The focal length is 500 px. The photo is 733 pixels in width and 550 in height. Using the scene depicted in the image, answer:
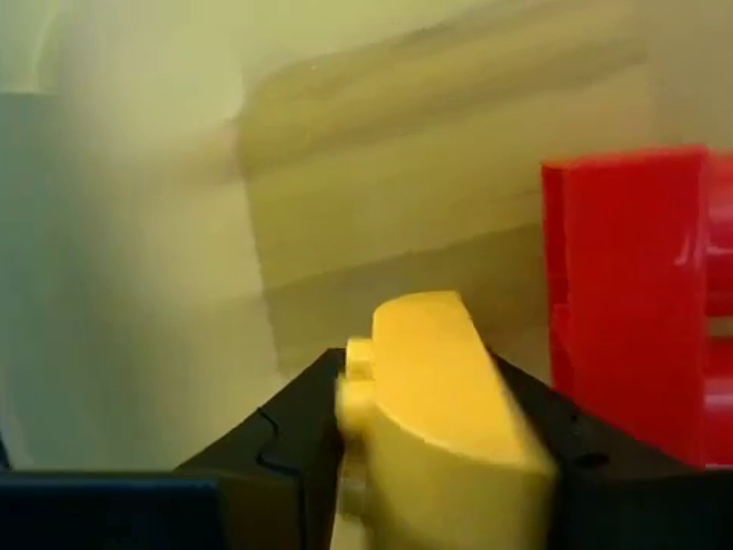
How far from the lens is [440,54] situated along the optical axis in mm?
104

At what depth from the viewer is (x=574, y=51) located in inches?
3.78

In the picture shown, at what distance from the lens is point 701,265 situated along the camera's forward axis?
69 mm

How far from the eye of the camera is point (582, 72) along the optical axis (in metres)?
0.097

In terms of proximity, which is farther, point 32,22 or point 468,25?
point 32,22

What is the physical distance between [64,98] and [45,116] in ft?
0.033

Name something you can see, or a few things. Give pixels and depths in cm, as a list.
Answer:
- yellow block (435, 401): 7.0 cm
- red two-stud block (687, 307): 7.1 cm

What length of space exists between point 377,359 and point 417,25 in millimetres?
71

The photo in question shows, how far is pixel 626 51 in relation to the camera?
9.3 centimetres

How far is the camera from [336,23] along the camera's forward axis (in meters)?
0.110

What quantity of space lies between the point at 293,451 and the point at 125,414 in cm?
12.7

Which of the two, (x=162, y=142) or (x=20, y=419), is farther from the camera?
(x=20, y=419)

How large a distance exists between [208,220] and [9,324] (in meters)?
0.098

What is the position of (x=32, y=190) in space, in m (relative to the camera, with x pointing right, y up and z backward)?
(-0.106, 0.027, -0.153)

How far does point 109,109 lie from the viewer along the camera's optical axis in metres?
0.135

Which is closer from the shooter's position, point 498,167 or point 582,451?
point 582,451

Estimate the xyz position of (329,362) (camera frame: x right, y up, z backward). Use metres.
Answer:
(-0.007, -0.017, -0.096)

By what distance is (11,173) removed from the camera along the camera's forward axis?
15.4cm
